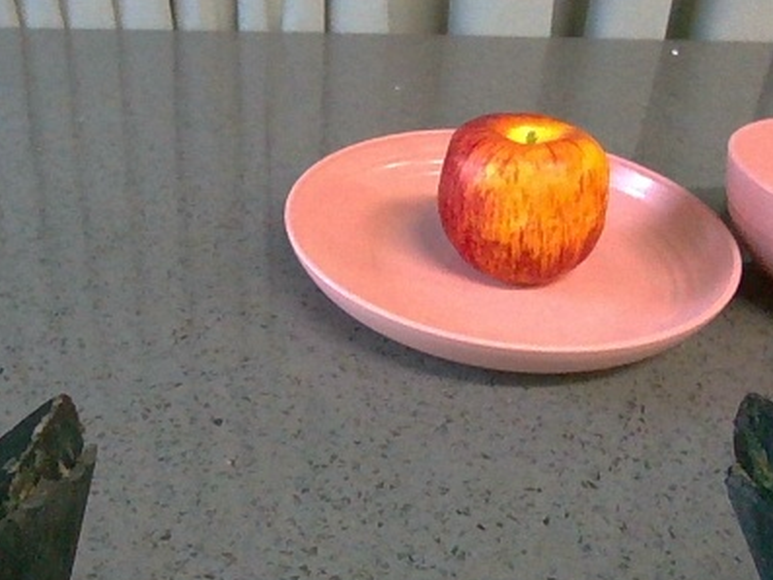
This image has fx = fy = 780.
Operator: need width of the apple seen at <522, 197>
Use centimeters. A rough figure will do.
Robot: ~7 centimeters.
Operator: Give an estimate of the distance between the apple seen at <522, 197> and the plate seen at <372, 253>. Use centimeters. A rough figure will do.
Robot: ~8 centimeters.
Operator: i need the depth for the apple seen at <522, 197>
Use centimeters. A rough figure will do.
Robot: ~30 centimeters.
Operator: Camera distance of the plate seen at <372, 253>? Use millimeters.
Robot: ~359 millimeters.
